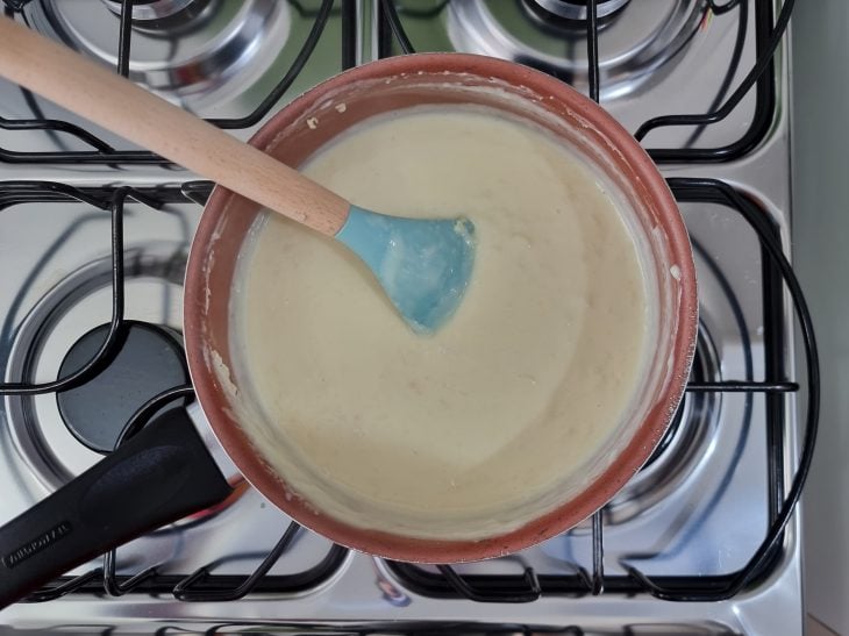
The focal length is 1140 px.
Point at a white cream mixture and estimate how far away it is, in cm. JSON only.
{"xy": [457, 380], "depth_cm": 52.1}
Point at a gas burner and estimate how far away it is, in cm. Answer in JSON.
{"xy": [76, 340], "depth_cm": 54.2}
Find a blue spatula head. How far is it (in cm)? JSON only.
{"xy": [415, 262], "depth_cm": 50.2}
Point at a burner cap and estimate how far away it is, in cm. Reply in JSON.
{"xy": [119, 380], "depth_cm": 53.8}
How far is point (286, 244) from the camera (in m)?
0.527
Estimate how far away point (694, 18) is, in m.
0.535
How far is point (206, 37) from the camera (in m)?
0.543
